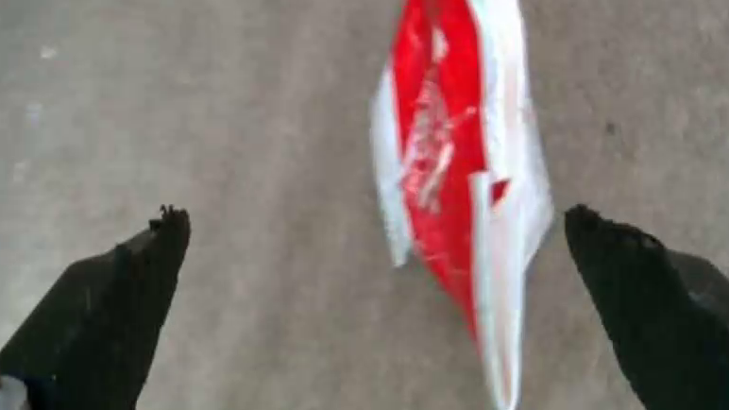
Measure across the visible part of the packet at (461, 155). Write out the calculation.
Physical size ≈ 8.4 cm
Edge pixels: (374, 170), (540, 143)
Size in the image = √((540 − 374)² + (170 − 143)²) = 168 px
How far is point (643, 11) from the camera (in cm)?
22.4
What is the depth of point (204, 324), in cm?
27.7
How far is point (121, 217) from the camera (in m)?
0.292
